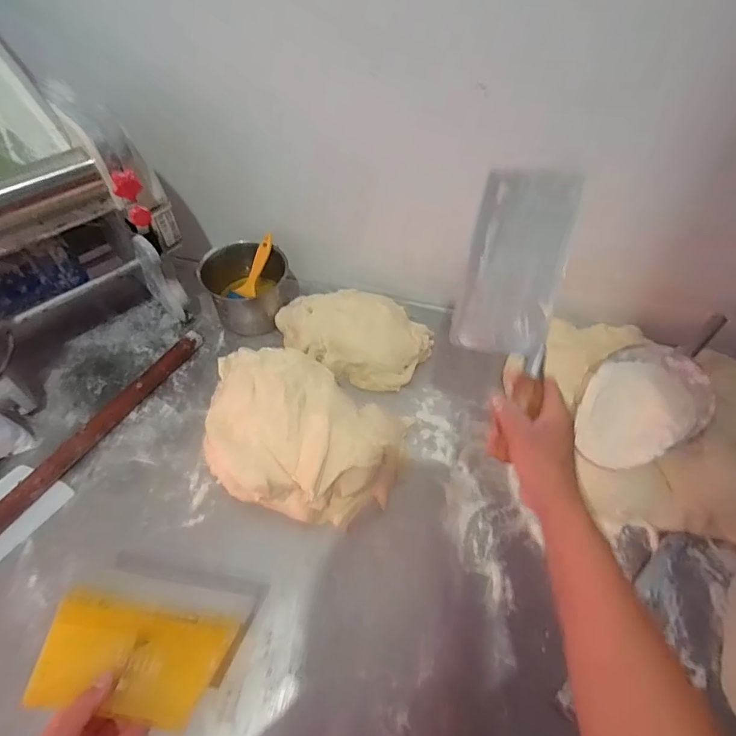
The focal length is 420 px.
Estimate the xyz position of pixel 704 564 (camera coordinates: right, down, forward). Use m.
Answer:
(0.467, 0.272, 0.576)

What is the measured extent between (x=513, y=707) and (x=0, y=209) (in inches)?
33.67

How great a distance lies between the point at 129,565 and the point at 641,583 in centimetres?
68.6

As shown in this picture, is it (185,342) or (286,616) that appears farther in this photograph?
(185,342)

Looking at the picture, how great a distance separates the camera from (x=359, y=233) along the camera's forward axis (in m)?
1.017

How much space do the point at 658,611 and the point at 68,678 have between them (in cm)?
68.8

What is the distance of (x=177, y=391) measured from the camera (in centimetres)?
71.8

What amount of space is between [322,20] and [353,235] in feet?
1.368

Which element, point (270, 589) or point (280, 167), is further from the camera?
point (280, 167)

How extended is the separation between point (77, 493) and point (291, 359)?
1.219 ft

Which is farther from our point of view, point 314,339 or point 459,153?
point 459,153

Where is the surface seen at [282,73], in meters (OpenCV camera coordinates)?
(-0.171, -0.592, 0.836)

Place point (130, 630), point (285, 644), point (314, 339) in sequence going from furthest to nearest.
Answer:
point (314, 339), point (285, 644), point (130, 630)

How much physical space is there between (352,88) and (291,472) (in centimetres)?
82.4

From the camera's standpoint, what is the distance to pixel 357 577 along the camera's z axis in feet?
1.820

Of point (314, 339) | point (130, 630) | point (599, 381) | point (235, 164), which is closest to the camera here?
point (130, 630)

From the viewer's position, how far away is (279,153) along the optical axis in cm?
90.4

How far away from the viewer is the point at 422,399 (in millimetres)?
724

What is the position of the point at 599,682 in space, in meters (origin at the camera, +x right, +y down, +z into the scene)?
(0.164, 0.223, 0.294)

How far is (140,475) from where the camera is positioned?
63.2 cm

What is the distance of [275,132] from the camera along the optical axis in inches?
34.61

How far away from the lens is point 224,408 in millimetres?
585

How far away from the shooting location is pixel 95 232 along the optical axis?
2.621 ft
